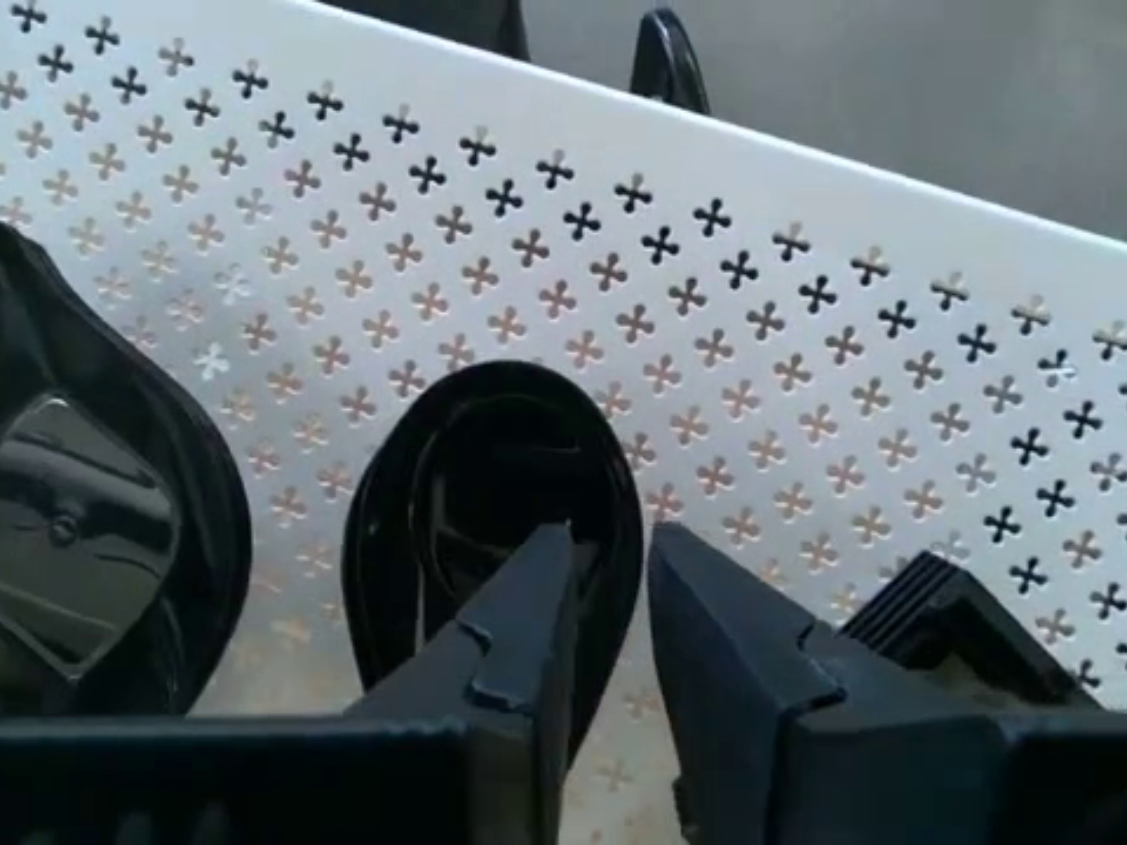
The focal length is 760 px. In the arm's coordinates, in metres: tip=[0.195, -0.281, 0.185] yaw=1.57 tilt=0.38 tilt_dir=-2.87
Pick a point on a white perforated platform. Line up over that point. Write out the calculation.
White perforated platform: pixel (907, 353)
Going straight down, the gripper lands at: (619, 526)
Error right in the picture ~ 0.055 m
Error up in the picture ~ 0.033 m
Picture right, in the arm's axes = (cos(yaw), sin(yaw)) = (cos(1.57), sin(1.57)) = (0.001, 1.000)
Picture up, in the arm's axes = (-sin(yaw), cos(yaw)) = (-1.000, 0.001)
Move = error right * picture right + error up * picture up = 0.055 * (0.001, 1.000) + 0.033 * (-1.000, 0.001) = (-0.033, 0.055) m
Target = tip + move = (0.195, -0.281) + (-0.033, 0.055) = (0.162, -0.226) m
Length of the move = sqrt((-0.033)**2 + 0.055**2) = 0.064 m
Lined up before moving (within 0.02 m)? 0.064 >= 0.02, so no
